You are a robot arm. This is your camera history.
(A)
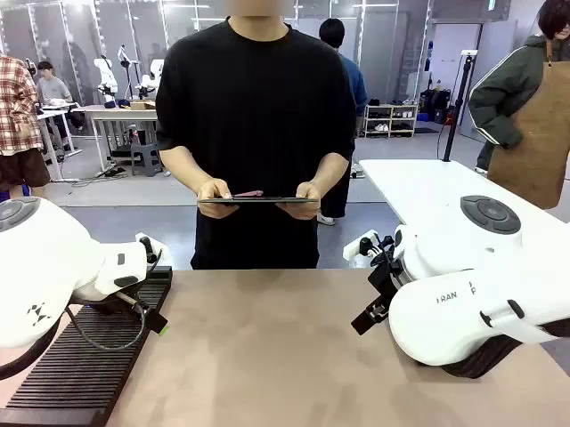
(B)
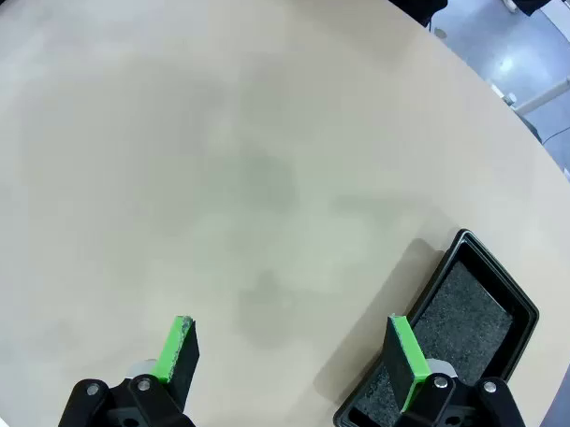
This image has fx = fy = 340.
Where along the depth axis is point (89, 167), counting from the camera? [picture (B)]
23.8 cm
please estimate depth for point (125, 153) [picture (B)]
24.5 cm
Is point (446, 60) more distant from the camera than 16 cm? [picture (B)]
yes
